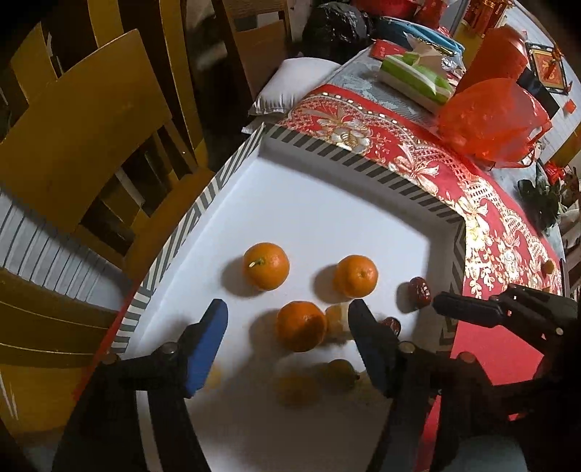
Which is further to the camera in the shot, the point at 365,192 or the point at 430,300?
the point at 365,192

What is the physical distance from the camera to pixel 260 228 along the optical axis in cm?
18.4

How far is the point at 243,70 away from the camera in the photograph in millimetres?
483

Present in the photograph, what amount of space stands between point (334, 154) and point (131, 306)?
8.07 inches

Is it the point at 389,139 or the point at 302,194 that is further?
the point at 389,139

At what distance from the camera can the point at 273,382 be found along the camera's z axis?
138 mm

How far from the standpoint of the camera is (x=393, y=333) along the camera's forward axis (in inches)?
3.18

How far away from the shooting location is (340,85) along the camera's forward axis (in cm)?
31.3

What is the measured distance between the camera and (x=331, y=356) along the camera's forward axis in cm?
14.9

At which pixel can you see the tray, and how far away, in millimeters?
(363, 165), 187 millimeters

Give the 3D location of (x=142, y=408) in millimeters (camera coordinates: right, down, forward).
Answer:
(-116, 131, 113)

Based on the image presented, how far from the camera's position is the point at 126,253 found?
50.3 cm

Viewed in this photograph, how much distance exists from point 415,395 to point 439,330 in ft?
0.435

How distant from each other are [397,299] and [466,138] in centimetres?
30.4

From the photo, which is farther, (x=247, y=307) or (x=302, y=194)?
(x=302, y=194)

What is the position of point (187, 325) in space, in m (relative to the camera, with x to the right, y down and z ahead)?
(-0.076, 0.060, 0.148)

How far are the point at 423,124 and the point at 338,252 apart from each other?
31.7 centimetres

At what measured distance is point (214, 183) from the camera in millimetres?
160
